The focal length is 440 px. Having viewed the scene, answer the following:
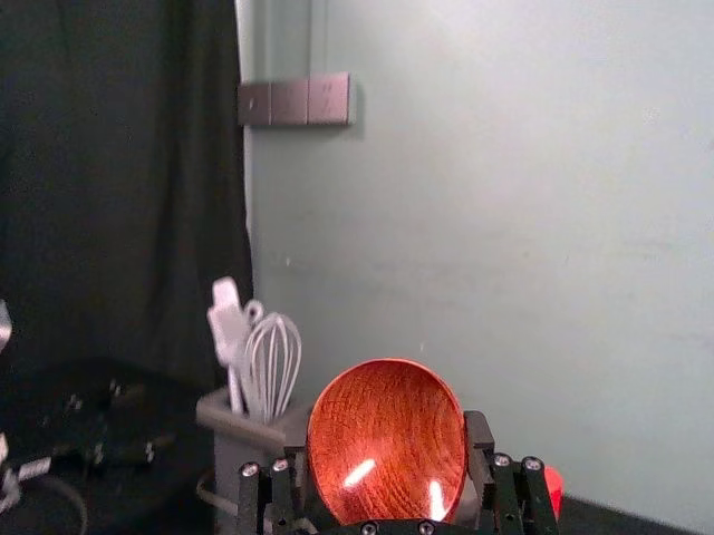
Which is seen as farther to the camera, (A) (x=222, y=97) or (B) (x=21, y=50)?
(A) (x=222, y=97)

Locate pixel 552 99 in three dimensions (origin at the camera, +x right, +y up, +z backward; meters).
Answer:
(0.325, 0.280, -0.722)

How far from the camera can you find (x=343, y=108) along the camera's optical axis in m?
0.835

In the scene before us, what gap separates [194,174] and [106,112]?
0.633ft

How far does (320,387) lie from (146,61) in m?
0.751

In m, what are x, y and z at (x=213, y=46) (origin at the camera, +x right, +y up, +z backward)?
(-0.292, 0.457, -0.895)

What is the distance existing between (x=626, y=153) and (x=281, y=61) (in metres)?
0.674

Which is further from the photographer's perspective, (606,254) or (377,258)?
(377,258)

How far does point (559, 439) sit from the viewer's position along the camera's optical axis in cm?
80.5

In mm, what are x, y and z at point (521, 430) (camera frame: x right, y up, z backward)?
(315, -309, -831)

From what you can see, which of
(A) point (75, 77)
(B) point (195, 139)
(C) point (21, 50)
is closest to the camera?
(C) point (21, 50)

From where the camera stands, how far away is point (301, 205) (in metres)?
0.950

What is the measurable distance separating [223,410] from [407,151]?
62.0cm

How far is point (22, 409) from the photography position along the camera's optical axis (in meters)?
0.658

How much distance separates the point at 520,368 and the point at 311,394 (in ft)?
1.534

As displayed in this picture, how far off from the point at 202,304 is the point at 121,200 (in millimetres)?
282

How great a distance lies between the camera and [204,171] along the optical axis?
923 mm

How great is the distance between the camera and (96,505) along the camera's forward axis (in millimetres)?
464

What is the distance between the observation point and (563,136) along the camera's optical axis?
725 mm

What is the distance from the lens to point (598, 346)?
0.755 m

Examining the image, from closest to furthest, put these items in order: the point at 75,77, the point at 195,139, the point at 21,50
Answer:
the point at 21,50 → the point at 75,77 → the point at 195,139

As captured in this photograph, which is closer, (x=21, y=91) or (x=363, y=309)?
(x=21, y=91)

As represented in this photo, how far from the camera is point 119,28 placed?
76.7 centimetres
